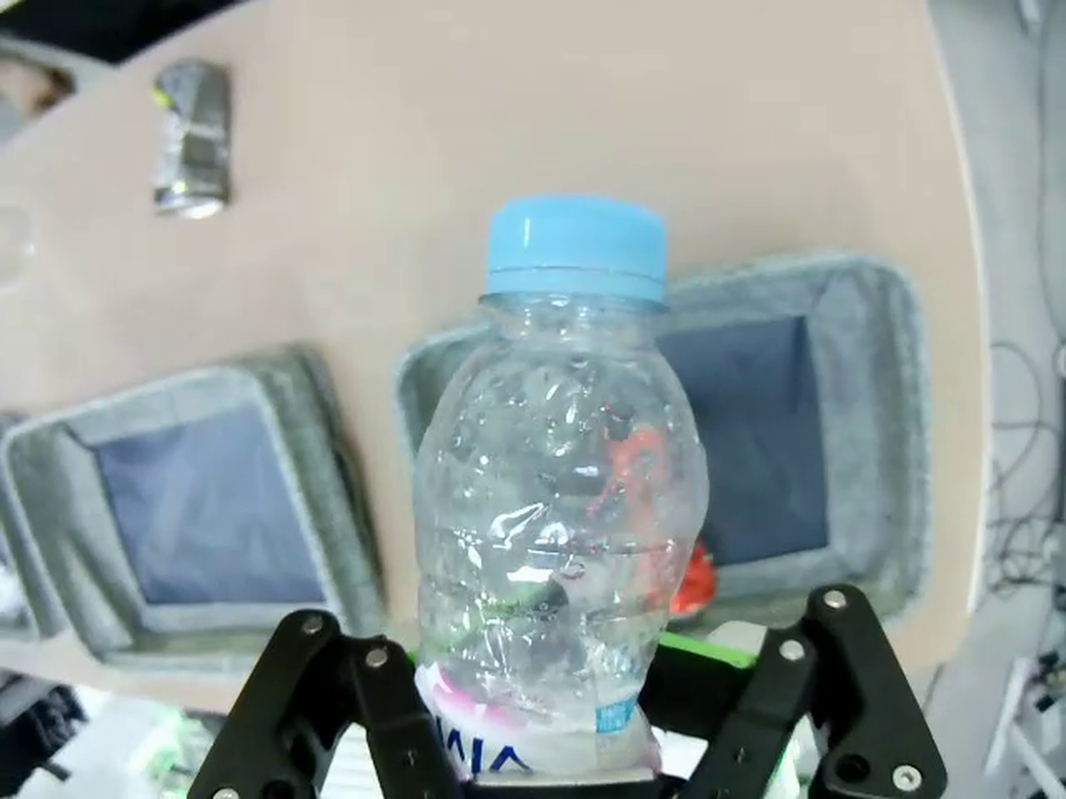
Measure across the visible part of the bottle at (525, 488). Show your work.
True size: about 4.9 cm
Edges: (413, 491), (706, 485)
Size in the image = sqrt((706 - 413)^2 + (491 - 485)^2) = 293 px
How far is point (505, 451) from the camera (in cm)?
8.9
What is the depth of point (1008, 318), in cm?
110.7
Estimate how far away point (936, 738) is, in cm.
135.8
